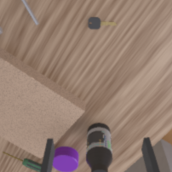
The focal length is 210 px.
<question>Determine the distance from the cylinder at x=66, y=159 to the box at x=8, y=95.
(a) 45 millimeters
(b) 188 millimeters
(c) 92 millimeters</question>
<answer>b</answer>
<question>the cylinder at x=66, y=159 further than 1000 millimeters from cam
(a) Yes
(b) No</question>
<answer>b</answer>
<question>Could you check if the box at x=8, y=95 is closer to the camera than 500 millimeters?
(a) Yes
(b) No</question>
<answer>a</answer>
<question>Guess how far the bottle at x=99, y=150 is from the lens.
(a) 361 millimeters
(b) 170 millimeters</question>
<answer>a</answer>
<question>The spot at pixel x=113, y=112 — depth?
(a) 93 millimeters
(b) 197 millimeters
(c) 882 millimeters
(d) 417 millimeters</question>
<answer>d</answer>
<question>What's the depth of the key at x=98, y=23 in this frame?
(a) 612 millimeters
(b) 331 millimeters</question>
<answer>b</answer>
